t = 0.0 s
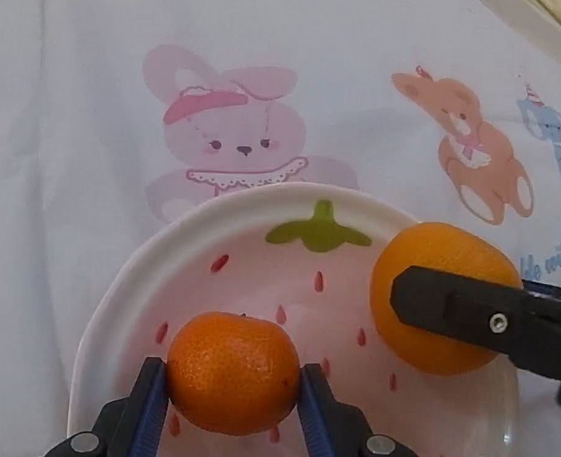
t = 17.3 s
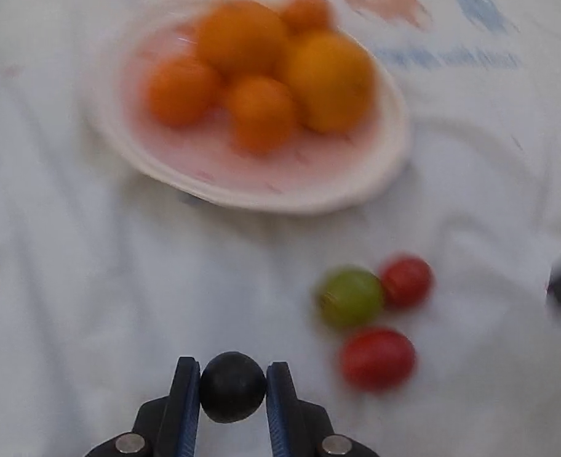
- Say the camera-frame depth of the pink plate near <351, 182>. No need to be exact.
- Around 21 centimeters.
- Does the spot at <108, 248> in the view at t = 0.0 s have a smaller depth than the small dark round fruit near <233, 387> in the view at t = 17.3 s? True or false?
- False.
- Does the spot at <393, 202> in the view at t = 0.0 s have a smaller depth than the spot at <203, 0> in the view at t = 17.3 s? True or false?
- True.
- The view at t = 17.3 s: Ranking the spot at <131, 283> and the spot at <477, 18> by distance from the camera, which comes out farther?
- The spot at <477, 18>.
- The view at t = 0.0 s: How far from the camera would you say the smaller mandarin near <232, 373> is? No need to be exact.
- Around 10 centimeters.
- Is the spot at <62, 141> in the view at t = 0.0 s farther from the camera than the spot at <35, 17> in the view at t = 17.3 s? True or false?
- False.
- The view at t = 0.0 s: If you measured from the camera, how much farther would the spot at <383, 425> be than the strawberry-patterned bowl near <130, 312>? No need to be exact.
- Around 2 centimeters.
